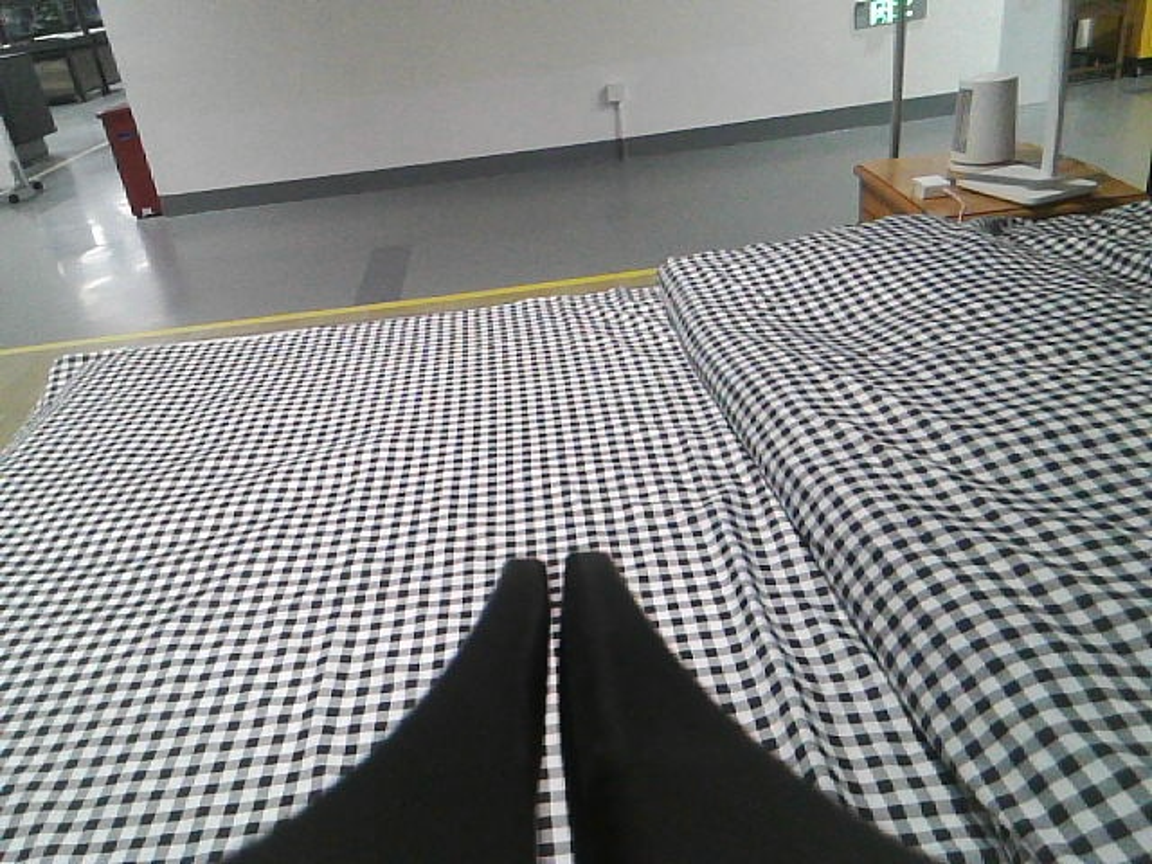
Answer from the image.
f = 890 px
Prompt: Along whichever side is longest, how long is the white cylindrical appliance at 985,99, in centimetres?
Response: 17.4

